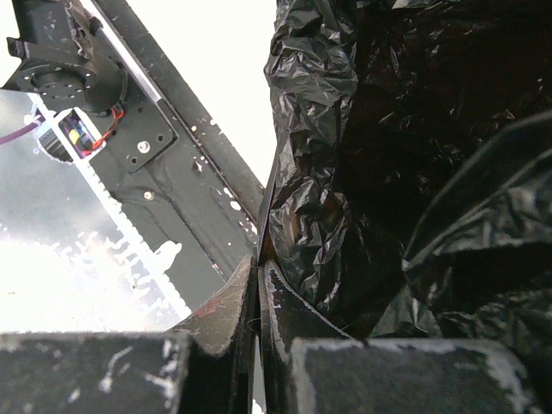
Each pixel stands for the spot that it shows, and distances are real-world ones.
### How far would I have to move to get from the spot at 34,319 to the spot at 30,135 in a straight line?
22.2 cm

### How far would I have to move to get from the spot at 10,171 to the spot at 316,38 in a straight line?
46.2 cm

### How far would I have to move to get from the spot at 3,159 to the spot at 13,193 in a straight line?
4.5 cm

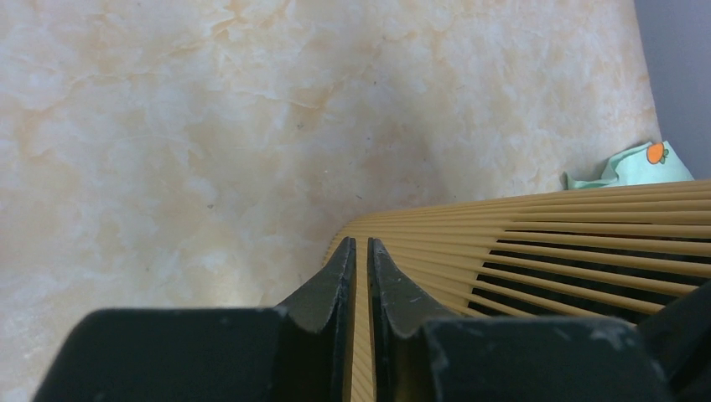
### How far would I have to move to get from the spot at 121,301 to the spot at 677,130 in a straight line?
77.4 cm

### How far would I have to move to get from the spot at 595,213 to the spot at 583,28 in a straight line?
44.9 cm

### How far would I have to move to get from the spot at 468,62 to the spot at 273,48 in a straight line?
21.4 cm

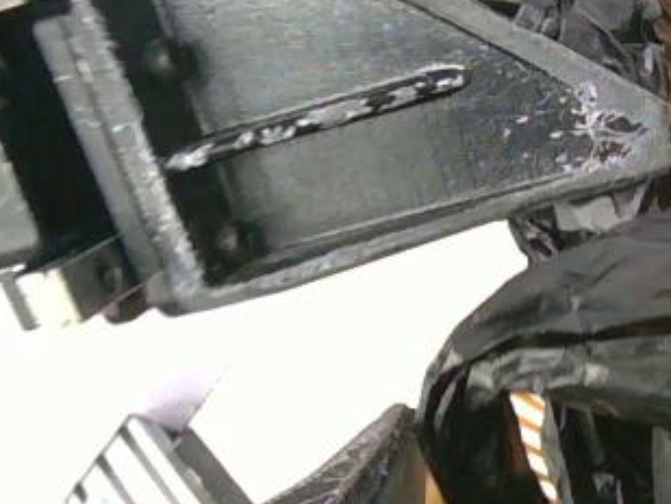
### How far would I have to move to get from the spot at 174,250 to the spot at 448,211 in a straight line?
4.1 cm

### How far would I have to move to get from the spot at 187,150 to the spot at 118,270 in a straight line?
2.1 cm

### How far would I have to move to get from the spot at 148,7 to the spot at 474,274 in a straight line?
52.5 cm

